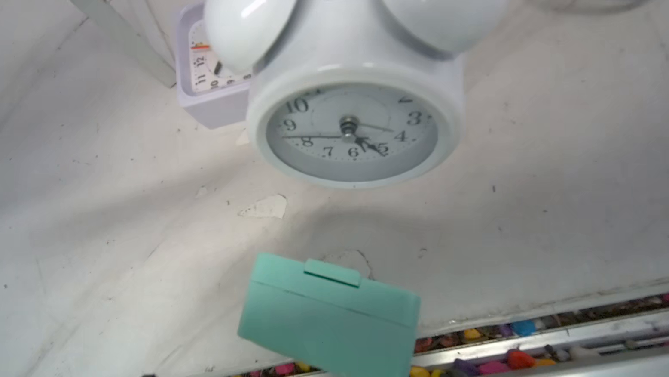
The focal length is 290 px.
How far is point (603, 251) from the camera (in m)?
0.138
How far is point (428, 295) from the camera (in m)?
0.158
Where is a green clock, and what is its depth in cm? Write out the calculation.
Pixel: (329, 325)
Edge pixels: (247, 291), (414, 345)
Size in the image = sqrt((414 - 247)^2 + (345 - 291)^2) = 176 px
Actual size ≈ 6.5 cm
Depth = focal length * actual size / size in the image = 290 * 6.5 / 176 = 10.7 cm
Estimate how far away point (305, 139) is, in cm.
12.7
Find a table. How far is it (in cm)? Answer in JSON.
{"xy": [69, 196], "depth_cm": 24.2}
